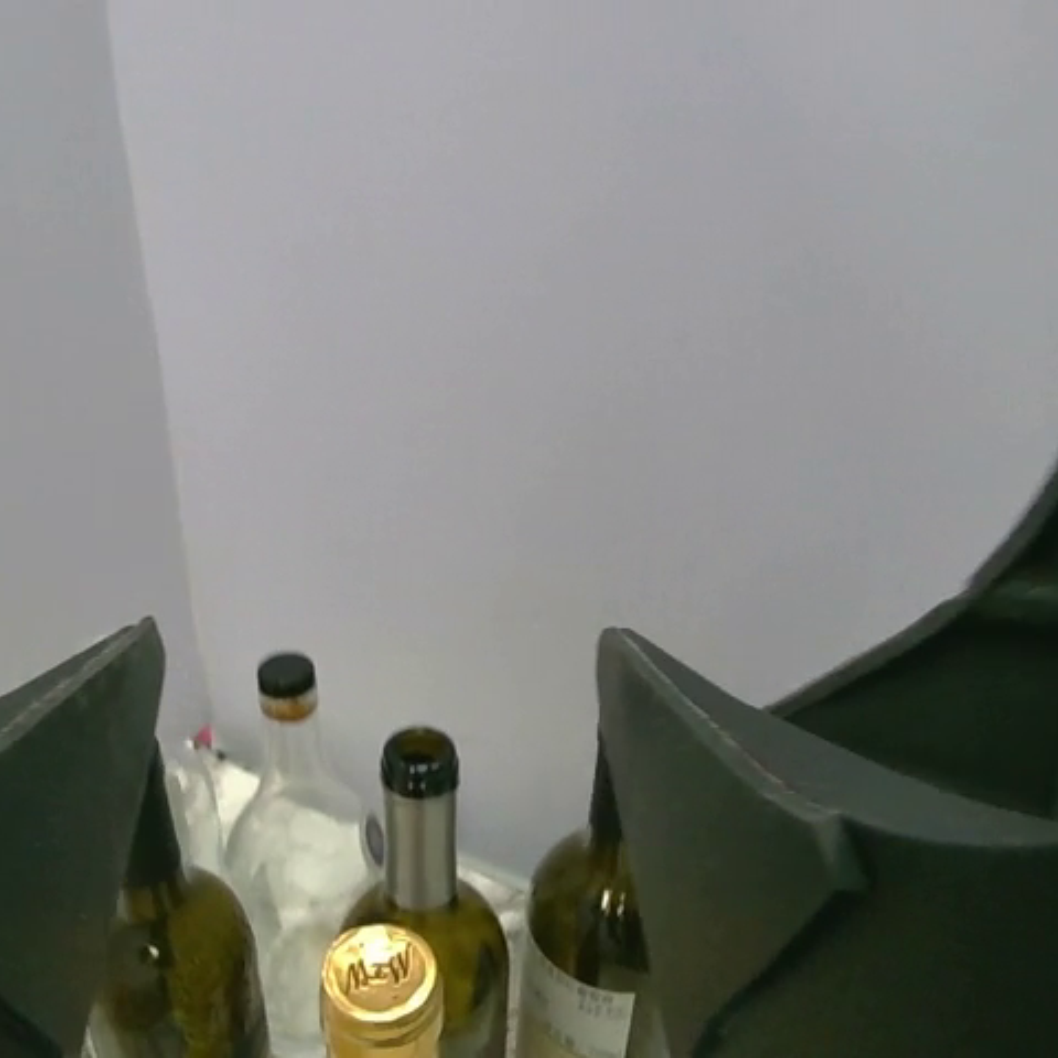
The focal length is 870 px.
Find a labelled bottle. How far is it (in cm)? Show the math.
Pixel: (294, 858)
Opposite edges: (225, 860), (361, 849)
Apparent span = √((361 - 225)² + (860 - 849)²) = 136 px
Real span ≈ 7.4 cm
Distance from the camera = focal length × real span / apparent span = 870 × 7.4 / 136 = 47.3 cm
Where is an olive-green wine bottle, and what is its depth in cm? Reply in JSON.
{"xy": [181, 992], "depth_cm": 33.9}
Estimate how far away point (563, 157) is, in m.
0.449
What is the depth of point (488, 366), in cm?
52.3
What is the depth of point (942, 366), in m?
0.398
